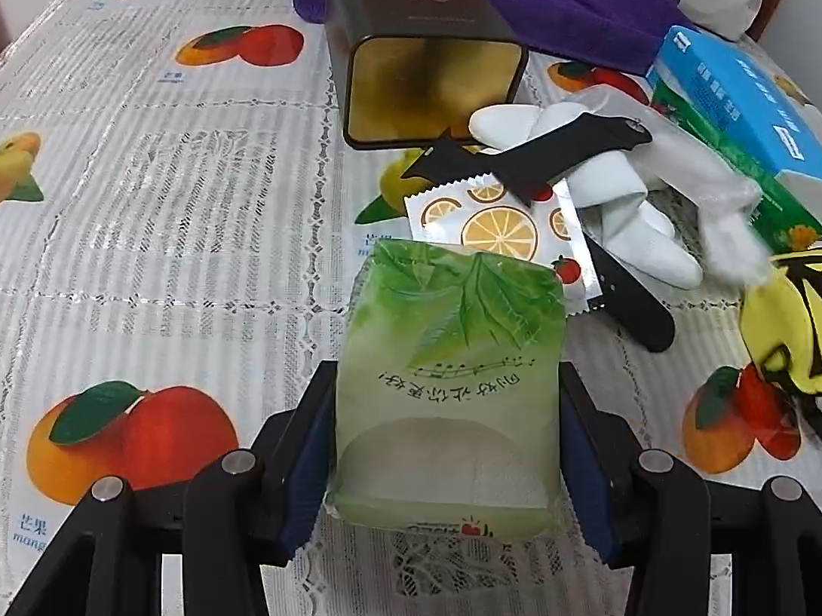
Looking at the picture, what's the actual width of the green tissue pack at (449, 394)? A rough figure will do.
Roughly 5cm
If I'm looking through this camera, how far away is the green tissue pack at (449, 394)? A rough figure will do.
Roughly 10cm
